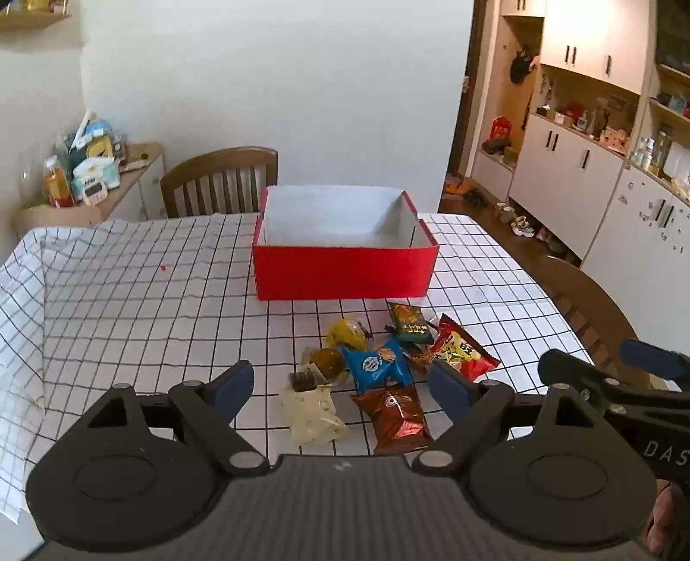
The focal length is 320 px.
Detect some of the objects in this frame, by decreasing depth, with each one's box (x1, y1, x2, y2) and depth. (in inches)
- brown wooden chair: [160, 146, 278, 218]; 43.3 in
- red white box: [252, 186, 439, 300]; 25.3 in
- brown wooden chair: [537, 256, 651, 388]; 21.7 in
- dark green snack bag: [388, 303, 434, 344]; 17.2 in
- yellow snack package: [326, 318, 367, 352]; 16.4 in
- brown round snack package: [308, 348, 346, 382]; 15.8 in
- red yellow snack bag: [427, 315, 500, 381]; 15.2 in
- blue snack bag: [341, 339, 413, 394]; 14.5 in
- small dark brown snack: [289, 372, 318, 393]; 14.4 in
- brown round snack package: [351, 385, 433, 454]; 12.8 in

